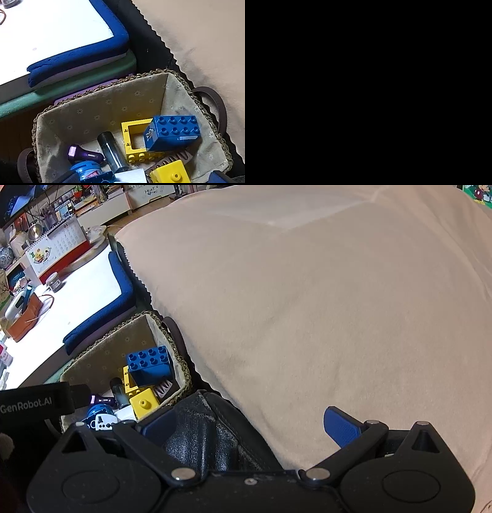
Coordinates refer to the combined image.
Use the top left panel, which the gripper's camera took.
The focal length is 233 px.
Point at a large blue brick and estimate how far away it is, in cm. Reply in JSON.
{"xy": [172, 132], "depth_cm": 29.3}
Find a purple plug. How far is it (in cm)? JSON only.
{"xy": [84, 155], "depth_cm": 34.0}
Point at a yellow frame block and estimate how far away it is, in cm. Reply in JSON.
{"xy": [133, 135], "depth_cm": 38.0}
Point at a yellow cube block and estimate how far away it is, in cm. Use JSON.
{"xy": [172, 177], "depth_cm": 27.0}
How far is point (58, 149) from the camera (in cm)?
32.3
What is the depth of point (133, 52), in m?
0.485
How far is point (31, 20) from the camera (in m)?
0.509
